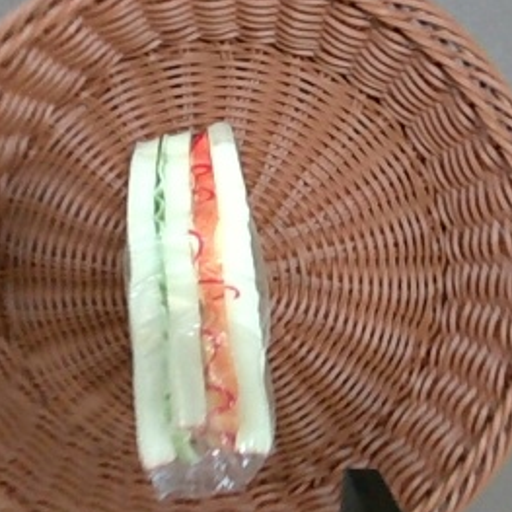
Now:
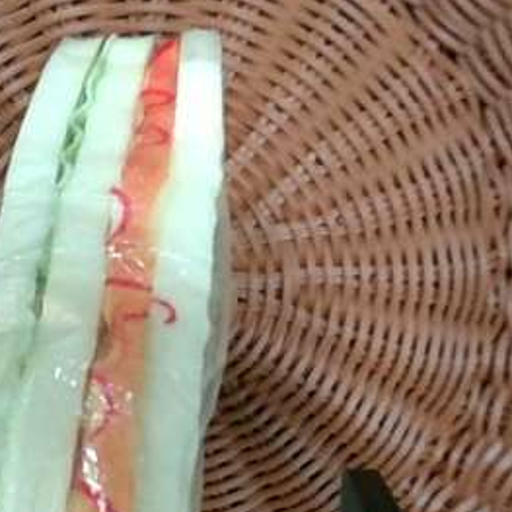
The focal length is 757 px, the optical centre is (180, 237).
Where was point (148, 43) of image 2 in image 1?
[188, 136]
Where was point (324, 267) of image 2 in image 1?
[322, 248]
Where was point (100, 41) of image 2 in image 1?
[158, 140]
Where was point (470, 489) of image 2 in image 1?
[444, 368]
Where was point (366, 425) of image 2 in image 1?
[371, 341]
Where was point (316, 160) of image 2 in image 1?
[304, 184]
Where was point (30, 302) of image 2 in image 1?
[161, 301]
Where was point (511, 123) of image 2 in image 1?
[420, 135]
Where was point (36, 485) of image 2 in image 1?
[188, 388]
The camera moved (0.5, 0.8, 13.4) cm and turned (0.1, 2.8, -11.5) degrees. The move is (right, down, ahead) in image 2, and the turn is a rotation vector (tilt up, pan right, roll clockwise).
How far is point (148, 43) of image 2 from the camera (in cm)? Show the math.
In image 1: (188, 136)
Lens distortion: small
Corrected for the turn = (188, 136) rotated by (-0.1, -2.8, 11.5) degrees = (171, 137)
Parallax in y = 137 - 43 = 94 px
Pixels from centre = 137 - 237 = -100 px
Depth = (focal length × move down - pixels from centre × move ahead) / parallax = (757 × 0.8 - (-100) × 13.4) / 94 = (605.6 - (-1340)) / 94 = 1945.6 / 94 = 20.7 cm
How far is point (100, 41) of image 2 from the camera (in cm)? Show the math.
In image 1: (158, 140)
Lens distortion: small
Corrected for the turn = (158, 140) rotated by (-0.1, -2.8, 11.5) degrees = (141, 135)
Parallax in y = 135 - 41 = 94 px
Pixels from centre = 135 - 237 = -102 px
Depth = (focal length × move down - pixels from centre × move ahead) / parallax = (757 × 0.8 - (-102) × 13.4) / 94 = (605.6 - (-1366.8)) / 94 = 1972.4 / 94 = 21.0 cm
